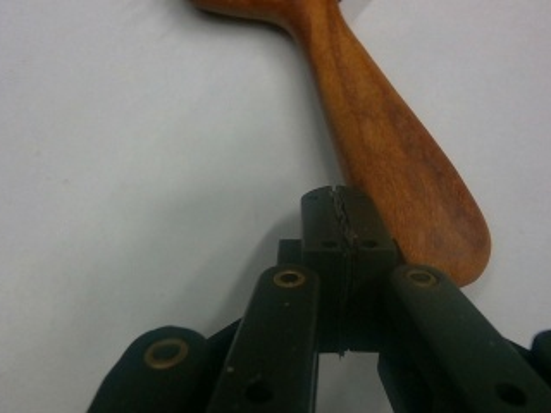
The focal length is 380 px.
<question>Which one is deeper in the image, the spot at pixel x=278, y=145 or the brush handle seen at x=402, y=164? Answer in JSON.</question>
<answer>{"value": "spot at pixel x=278, y=145"}</answer>
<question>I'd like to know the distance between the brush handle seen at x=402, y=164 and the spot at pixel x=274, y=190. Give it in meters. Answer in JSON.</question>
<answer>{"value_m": 0.042}</answer>
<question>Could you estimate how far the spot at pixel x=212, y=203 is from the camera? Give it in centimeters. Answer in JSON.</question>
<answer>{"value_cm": 12.1}</answer>
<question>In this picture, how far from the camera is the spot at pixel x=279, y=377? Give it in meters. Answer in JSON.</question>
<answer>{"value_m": 0.049}</answer>
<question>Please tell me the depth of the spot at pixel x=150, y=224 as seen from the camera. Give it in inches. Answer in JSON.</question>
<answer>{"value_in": 4.8}</answer>
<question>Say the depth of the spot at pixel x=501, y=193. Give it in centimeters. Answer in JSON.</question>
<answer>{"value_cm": 11.4}</answer>
